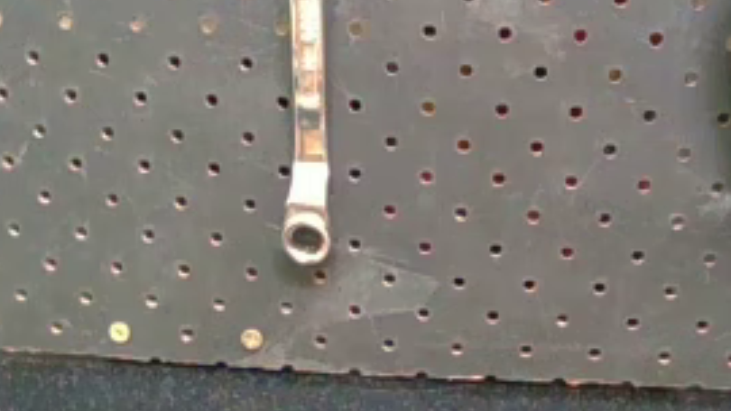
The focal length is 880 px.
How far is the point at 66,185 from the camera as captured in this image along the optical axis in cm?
33.7

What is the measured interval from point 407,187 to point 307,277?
0.170 feet

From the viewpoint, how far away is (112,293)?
1.137 feet

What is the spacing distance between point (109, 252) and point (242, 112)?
7.7cm

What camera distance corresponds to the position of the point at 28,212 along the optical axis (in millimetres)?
342

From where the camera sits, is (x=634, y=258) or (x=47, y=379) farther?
(x=47, y=379)

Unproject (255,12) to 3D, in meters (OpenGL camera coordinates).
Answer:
(-0.037, 0.067, -0.311)

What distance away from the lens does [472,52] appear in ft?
1.00

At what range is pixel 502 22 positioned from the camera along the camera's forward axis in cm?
30.0

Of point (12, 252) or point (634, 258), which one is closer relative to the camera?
point (634, 258)

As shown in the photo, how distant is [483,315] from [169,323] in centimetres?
12.1

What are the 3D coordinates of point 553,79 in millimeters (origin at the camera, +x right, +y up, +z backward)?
(66, 44, -302)

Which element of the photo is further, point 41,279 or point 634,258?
point 41,279

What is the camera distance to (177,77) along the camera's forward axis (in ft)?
1.05

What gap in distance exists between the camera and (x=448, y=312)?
1.083 feet

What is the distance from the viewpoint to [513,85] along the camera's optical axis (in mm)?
305

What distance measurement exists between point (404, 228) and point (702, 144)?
111 millimetres

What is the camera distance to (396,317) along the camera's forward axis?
0.33m

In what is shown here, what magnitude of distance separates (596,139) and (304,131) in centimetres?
10.4

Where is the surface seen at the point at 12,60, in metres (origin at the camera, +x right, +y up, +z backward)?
(-0.126, 0.052, -0.328)

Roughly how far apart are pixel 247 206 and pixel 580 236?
0.403 ft
